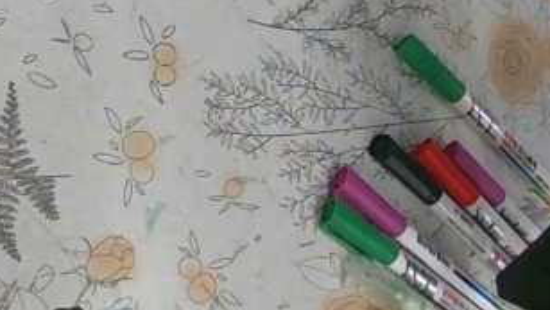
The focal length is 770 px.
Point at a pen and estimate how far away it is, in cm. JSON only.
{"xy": [348, 187], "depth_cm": 33.2}
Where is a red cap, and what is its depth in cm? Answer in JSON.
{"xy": [432, 156], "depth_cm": 35.8}
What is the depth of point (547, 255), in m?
0.328
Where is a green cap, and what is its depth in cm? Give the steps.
Location: (411, 49)
Edges: (400, 39), (460, 99)
Size in the image = √((460 - 400)² + (99 - 39)²) = 85 px
True size ≈ 4.2 cm
Depth = focal length · true size / size in the image = 770 · 4.2 / 85 = 38.0 cm
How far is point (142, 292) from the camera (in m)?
0.291
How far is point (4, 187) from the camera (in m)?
0.262
